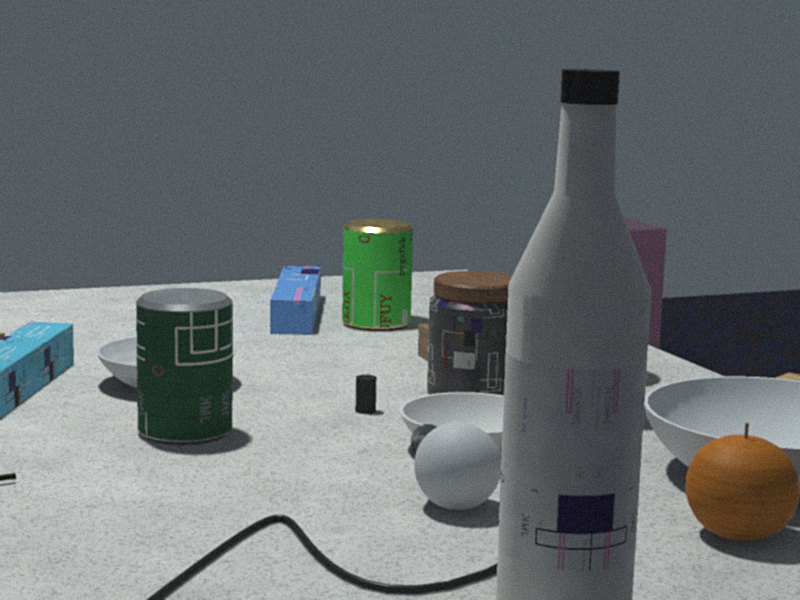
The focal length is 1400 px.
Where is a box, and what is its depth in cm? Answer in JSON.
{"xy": [295, 300], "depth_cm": 144.0}
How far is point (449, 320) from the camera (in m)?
1.174
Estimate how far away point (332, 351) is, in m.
1.380
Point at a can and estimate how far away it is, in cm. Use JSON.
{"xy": [377, 274], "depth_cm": 145.6}
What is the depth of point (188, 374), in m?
1.055
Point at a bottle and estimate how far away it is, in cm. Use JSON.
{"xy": [575, 374], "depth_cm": 72.1}
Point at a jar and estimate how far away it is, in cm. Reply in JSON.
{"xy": [468, 332], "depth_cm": 116.9}
